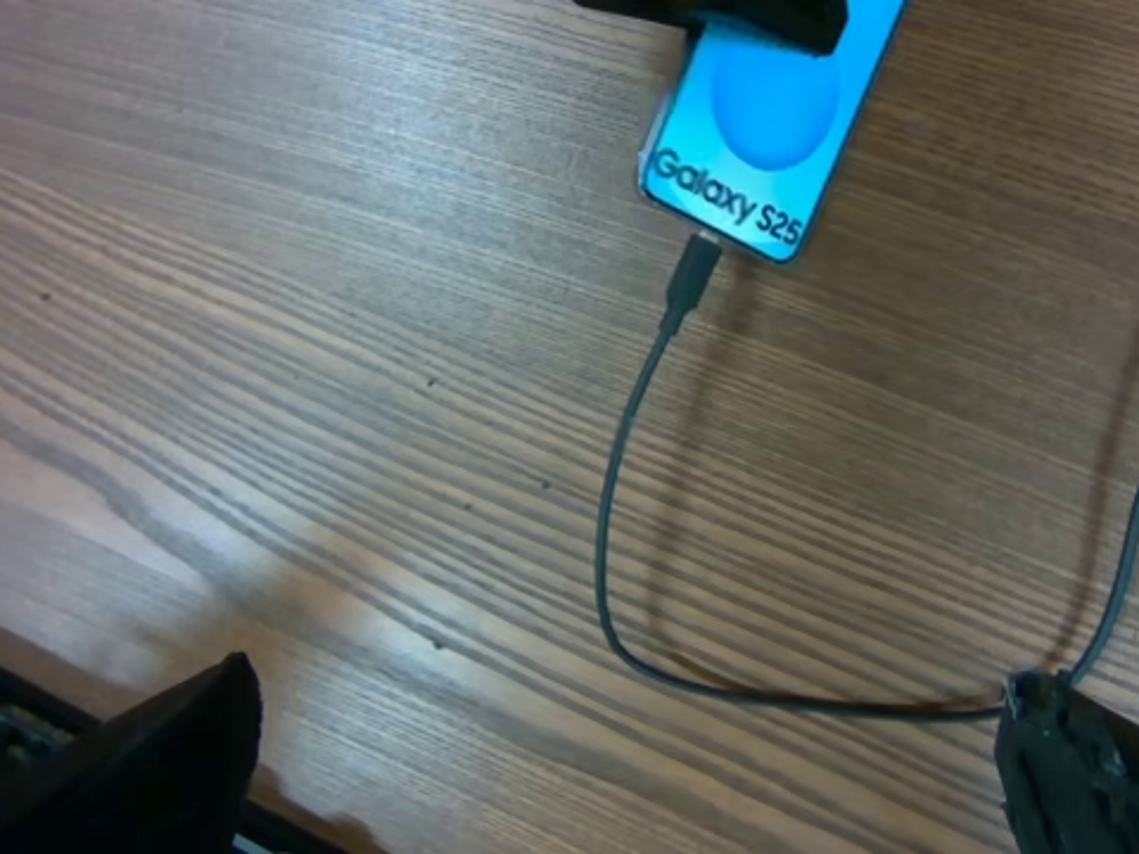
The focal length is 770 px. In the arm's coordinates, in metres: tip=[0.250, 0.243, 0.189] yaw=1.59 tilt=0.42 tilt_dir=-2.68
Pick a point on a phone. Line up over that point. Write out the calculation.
Phone: pixel (698, 164)
Spot straight below the gripper: (736, 492)
Gap right in the image ≈ -0.011 m
Gap up in the image ≈ 0.114 m
Image right, in the arm's axes = (cos(yaw), sin(yaw)) = (cos(1.59), sin(1.59)) = (-0.019, 1.000)
Image up, in the arm's axes = (-sin(yaw), cos(yaw)) = (-1.000, -0.019)
Move = gap right × image right + gap up × image up = -0.011 × (-0.019, 1.000) + 0.114 × (-1.000, -0.019) = (-0.114, -0.013) m
New position = tip + move = (0.250, 0.243) + (-0.114, -0.013) = (0.136, 0.230) m
Length of the move = √((-0.114)² + (-0.013)²) = 0.115 m
Lined up to begin with (within 0.02 m)? 0.115 ≥ 0.02, so no
